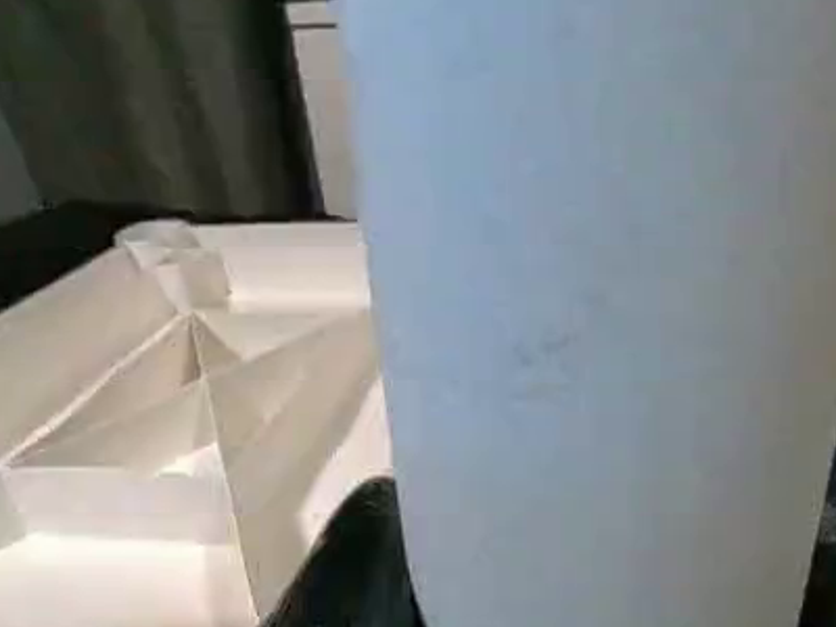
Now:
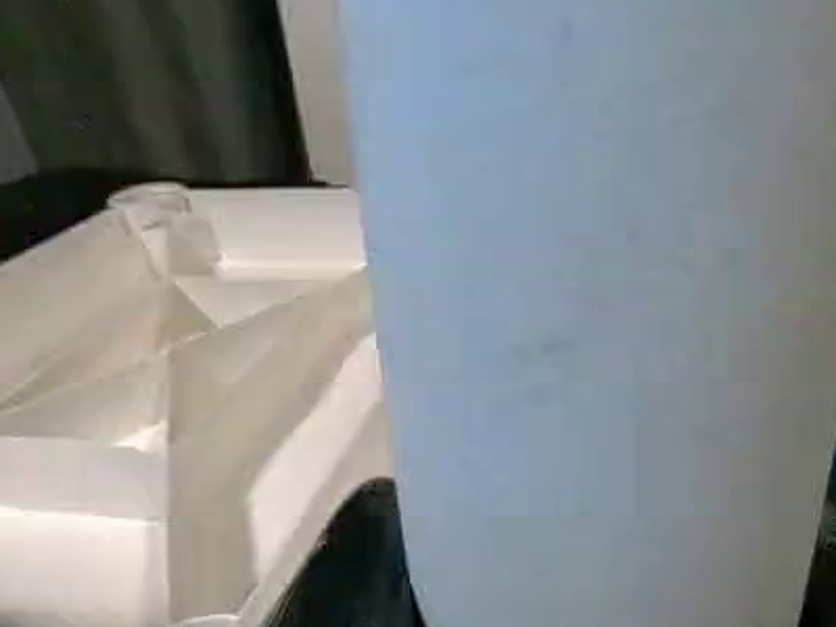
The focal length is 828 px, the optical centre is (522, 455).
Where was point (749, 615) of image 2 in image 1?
on the gripper
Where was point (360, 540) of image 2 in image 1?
on the gripper
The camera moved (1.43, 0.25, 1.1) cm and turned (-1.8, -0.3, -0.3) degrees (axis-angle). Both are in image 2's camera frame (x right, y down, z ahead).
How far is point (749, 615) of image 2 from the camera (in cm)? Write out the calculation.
Match in image 1: it moves with the camera, so can't triangulate
Estimated depth ≈ 6.5 cm
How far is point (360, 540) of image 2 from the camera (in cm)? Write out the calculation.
Match in image 1: it moves with the camera, so can't triangulate
Estimated depth ≈ 7.3 cm
